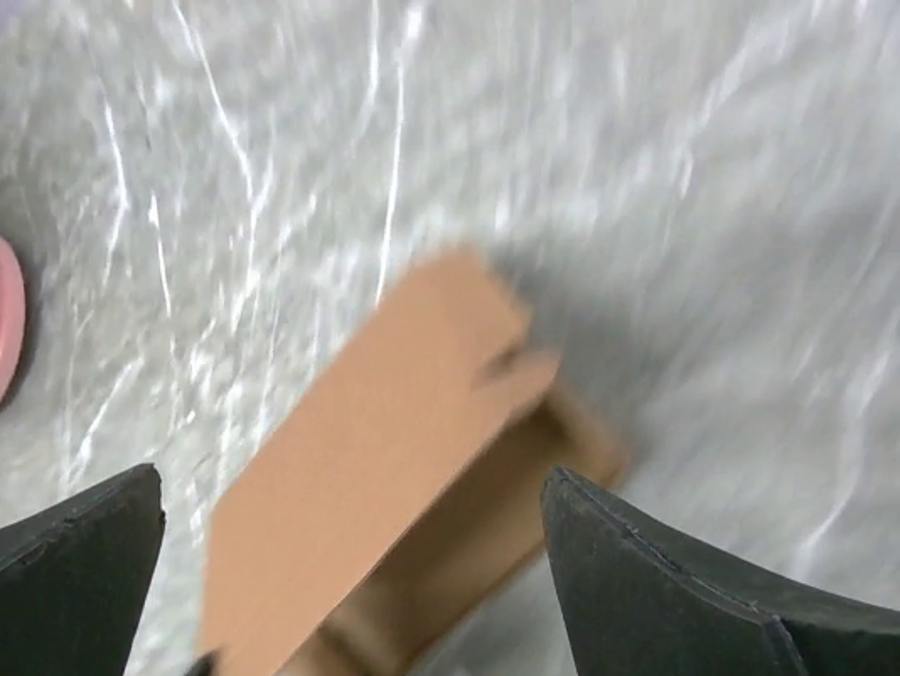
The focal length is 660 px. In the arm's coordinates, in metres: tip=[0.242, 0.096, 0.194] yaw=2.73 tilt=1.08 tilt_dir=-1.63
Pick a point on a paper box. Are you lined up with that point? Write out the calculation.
Paper box: pixel (385, 509)
Going straight down, the gripper lands at: (585, 475)
Gap right in the image ≈ -0.041 m
Gap up in the image ≈ -0.011 m
Image right, in the arm's axes = (cos(yaw), sin(yaw)) = (cos(2.73), sin(2.73)) = (-0.916, 0.400)
Image up, in the arm's axes = (-sin(yaw), cos(yaw)) = (-0.400, -0.916)
Move = gap right × image right + gap up × image up = -0.041 × (-0.916, 0.400) + (-0.011) × (-0.400, -0.916) = (0.042, -0.006) m
Target = tip + move = (0.242, 0.096) + (0.042, -0.006) = (0.284, 0.090) m
Distance to move = √(0.042² + (-0.006)²) = 0.042 m
Lined up (within 0.02 m)? 0.042 ≥ 0.02, so no
